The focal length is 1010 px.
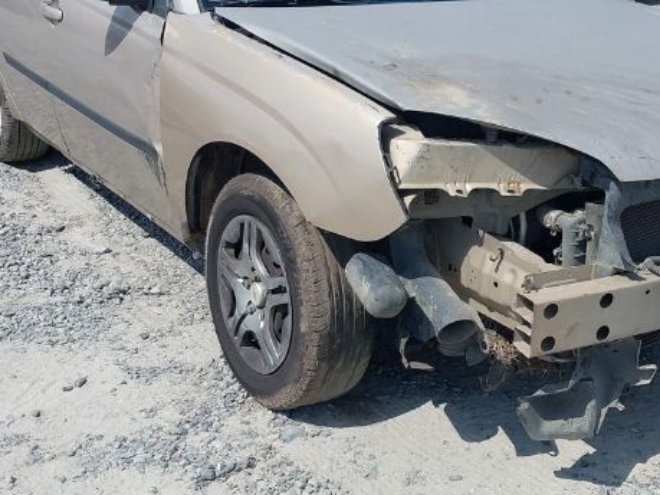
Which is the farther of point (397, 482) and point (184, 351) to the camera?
point (184, 351)

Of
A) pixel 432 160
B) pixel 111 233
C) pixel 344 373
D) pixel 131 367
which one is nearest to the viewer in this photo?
pixel 432 160

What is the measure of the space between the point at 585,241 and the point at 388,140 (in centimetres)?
64

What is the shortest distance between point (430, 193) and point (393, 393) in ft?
3.49

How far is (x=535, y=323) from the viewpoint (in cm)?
267

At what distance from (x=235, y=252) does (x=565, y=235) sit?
1243 mm

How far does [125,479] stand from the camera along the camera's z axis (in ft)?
10.6

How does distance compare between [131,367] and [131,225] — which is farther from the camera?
[131,225]

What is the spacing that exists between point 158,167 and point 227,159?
0.40 metres

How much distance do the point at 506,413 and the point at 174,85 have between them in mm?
1636

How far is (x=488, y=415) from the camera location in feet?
11.4

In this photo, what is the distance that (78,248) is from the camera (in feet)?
16.2

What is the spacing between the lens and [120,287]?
4.53 m

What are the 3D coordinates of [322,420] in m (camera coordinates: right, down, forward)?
(-0.02, 0.60, 3.50)

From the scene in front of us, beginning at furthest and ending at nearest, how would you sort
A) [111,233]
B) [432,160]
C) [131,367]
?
[111,233]
[131,367]
[432,160]

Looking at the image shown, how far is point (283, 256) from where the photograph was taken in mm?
3222

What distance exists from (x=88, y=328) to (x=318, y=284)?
1434mm

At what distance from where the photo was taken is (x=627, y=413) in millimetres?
3463

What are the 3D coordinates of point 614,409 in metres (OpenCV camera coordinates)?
(1.00, 0.57, 3.49)

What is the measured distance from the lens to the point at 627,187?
9.14 feet

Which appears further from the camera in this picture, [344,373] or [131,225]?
[131,225]

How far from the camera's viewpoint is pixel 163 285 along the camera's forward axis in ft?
14.9

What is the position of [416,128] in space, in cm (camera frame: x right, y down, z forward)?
(25, -34, 288)
